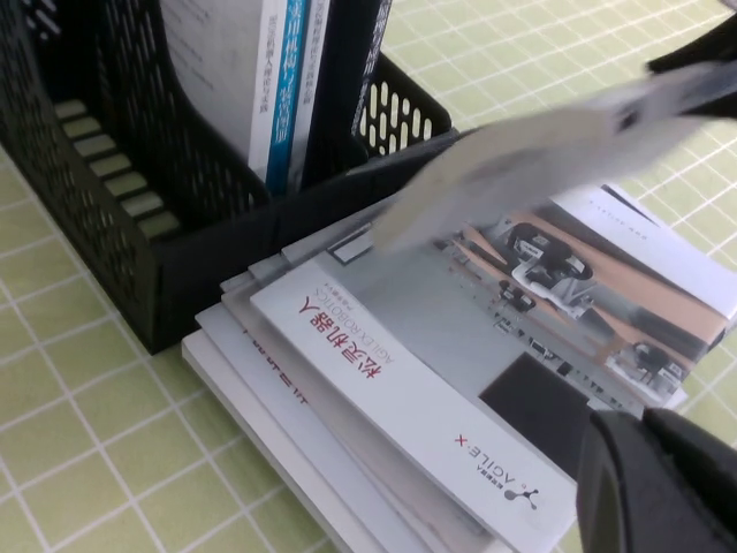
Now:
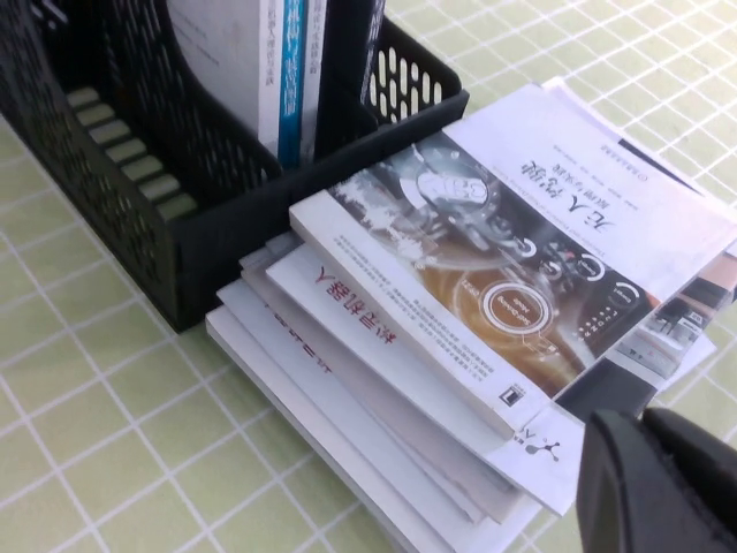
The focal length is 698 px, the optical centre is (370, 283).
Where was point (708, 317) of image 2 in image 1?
[687, 369]
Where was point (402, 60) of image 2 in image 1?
[394, 94]
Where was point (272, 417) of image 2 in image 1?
[243, 446]
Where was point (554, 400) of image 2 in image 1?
[535, 445]
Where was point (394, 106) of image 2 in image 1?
[383, 138]
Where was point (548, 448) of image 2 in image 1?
[527, 495]
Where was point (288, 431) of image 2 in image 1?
[259, 461]
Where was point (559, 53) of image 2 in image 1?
[546, 98]
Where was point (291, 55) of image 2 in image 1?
[287, 84]
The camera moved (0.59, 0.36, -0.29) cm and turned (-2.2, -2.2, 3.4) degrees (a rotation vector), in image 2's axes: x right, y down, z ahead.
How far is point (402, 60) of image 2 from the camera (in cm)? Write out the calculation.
Match in image 1: (394, 94)
Lens distortion: small
Corrected for the turn = (394, 94) rotated by (2.2, 2.2, -3.4) degrees = (409, 63)
Shift in x = 409 - 402 = 7 px, too small to triangulate
Estimated depth ≈ 56.4 cm
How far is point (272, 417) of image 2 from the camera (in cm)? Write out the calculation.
Match in image 1: (243, 446)
Lens distortion: small
Corrected for the turn = (243, 446) rotated by (2.2, 2.2, -3.4) degrees = (280, 423)
Shift in x = 280 - 272 = 8 px, too small to triangulate
Estimated depth ≈ 44.4 cm
